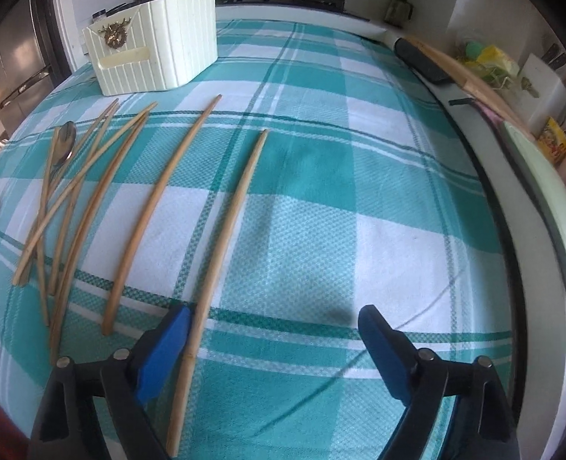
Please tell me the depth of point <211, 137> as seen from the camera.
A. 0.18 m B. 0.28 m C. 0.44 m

A.

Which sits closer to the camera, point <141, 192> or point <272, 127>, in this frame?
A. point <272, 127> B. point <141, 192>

B.

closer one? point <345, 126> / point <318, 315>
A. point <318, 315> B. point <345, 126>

A.

